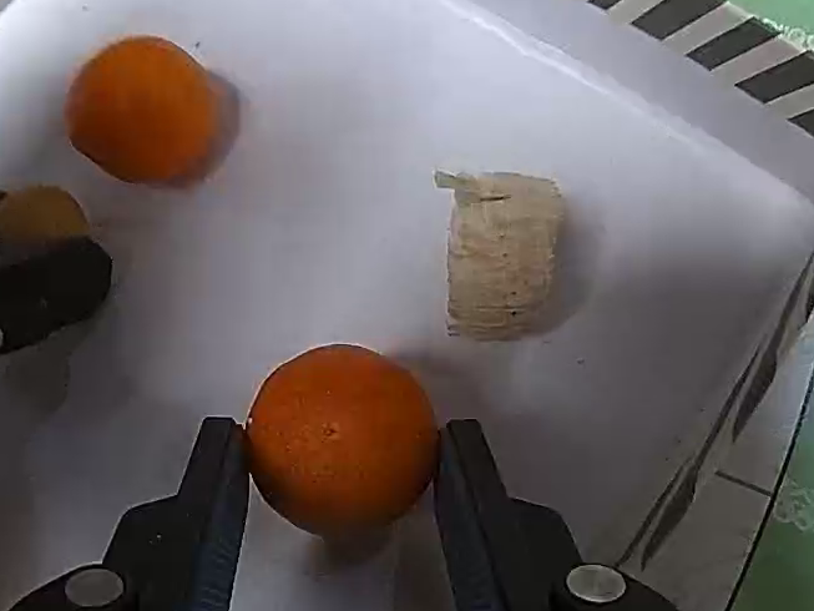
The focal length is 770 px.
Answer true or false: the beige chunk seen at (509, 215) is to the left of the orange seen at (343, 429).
false

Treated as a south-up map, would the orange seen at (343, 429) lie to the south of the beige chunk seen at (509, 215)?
no

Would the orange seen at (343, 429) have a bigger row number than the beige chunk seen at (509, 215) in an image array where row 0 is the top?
yes

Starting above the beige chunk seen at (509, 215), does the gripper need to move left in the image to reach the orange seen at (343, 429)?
yes

